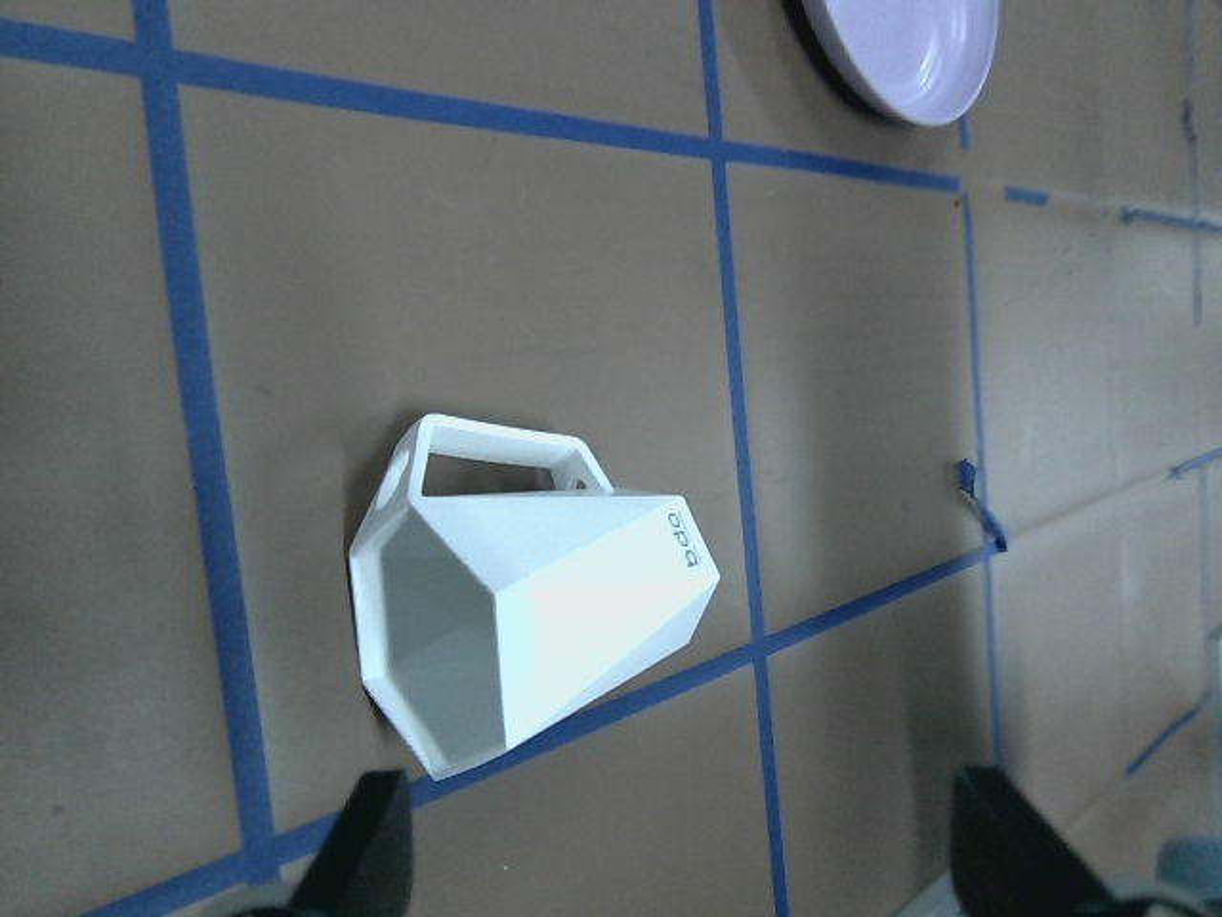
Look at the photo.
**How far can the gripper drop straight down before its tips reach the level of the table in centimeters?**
16.2

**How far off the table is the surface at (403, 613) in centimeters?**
2.5

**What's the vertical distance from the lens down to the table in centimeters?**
27.3

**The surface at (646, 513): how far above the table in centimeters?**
5.7

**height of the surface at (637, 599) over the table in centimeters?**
7.0

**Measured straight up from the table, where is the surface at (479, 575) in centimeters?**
7.1

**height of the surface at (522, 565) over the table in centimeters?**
7.1

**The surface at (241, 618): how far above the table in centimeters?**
0.0

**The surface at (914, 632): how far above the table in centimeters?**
0.0

